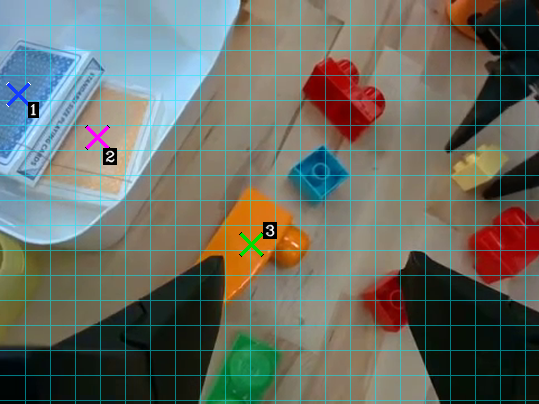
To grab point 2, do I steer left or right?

left

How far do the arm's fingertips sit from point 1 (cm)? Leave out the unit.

22.5

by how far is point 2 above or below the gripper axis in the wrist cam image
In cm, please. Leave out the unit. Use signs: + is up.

1.6

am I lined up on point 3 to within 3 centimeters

no

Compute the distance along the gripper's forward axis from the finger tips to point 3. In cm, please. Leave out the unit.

11.6

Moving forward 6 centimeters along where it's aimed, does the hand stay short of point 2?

yes

